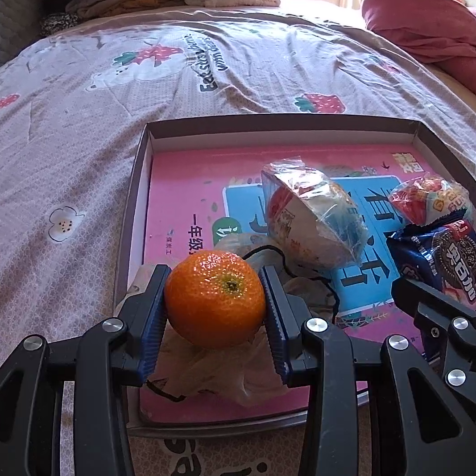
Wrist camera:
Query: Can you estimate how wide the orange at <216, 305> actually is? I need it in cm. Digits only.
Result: 3.6
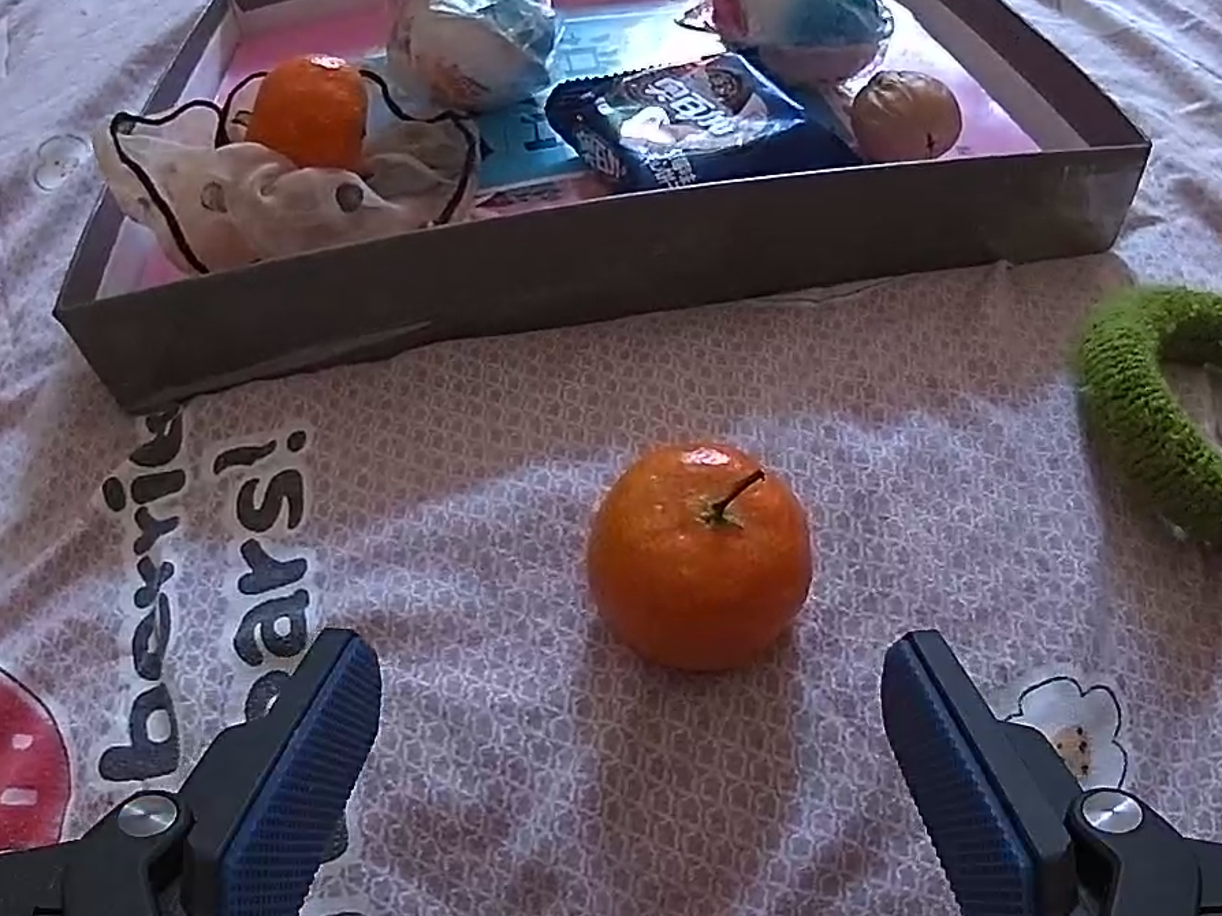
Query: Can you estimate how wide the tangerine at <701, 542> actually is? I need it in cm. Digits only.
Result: 3.7
